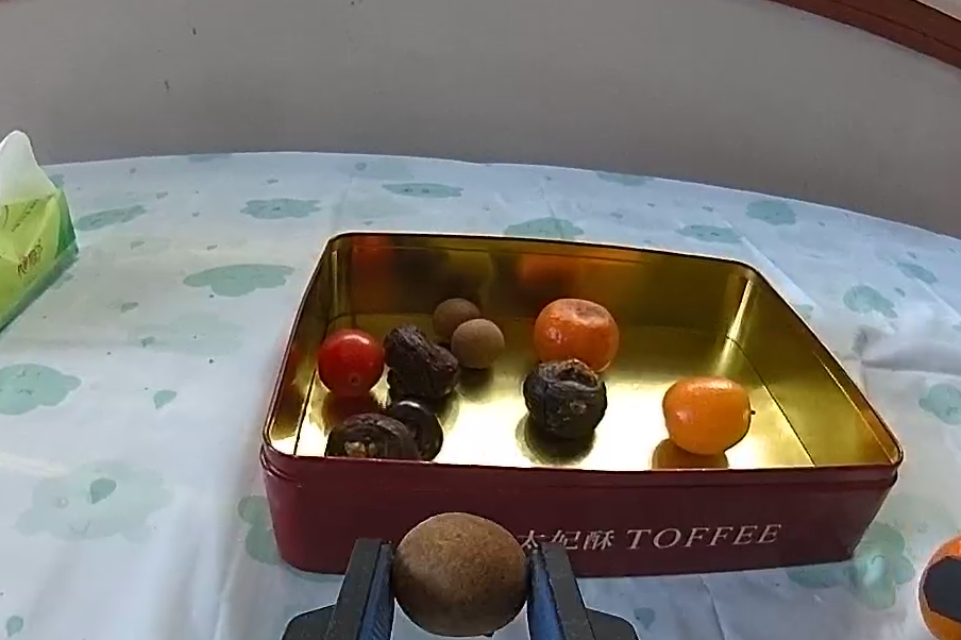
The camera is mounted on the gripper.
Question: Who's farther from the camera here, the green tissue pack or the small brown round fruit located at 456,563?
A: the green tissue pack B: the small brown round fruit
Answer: A

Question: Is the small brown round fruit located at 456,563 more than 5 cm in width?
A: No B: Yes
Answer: A

